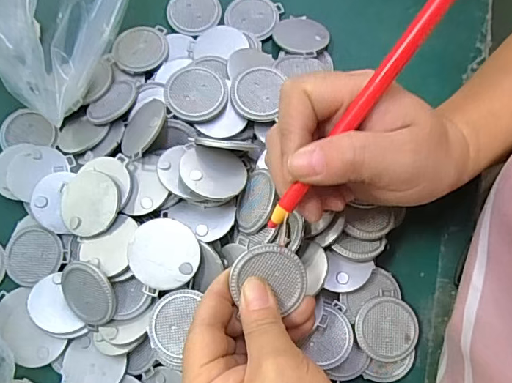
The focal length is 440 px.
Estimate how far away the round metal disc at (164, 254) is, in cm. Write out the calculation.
Opposite edges: (127, 254), (200, 254)
Real size ≈ 4.2 cm
Size in pixels = 200 - 127 = 73 px
Depth = focal length × real size / size in pixels = 440 × 4.2 / 73 = 25.3 cm
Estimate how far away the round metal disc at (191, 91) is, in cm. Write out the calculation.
Opposite edges: (163, 94), (227, 94)
Real size ≈ 4.2 cm
Size in pixels = 227 - 163 = 64 px
Depth = focal length × real size / size in pixels = 440 × 4.2 / 64 = 28.9 cm
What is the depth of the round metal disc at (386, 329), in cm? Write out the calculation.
Opposite edges: (386, 296), (386, 363)
Real size ≈ 4.2 cm
Size in pixels = 363 - 296 = 67 px
Depth = focal length × real size / size in pixels = 440 × 4.2 / 67 = 27.6 cm
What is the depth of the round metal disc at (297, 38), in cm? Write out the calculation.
Opposite edges: (271, 36), (330, 36)
Real size ≈ 4.3 cm
Size in pixels = 330 - 271 = 59 px
Depth = focal length × real size / size in pixels = 440 × 4.3 / 59 = 32.1 cm
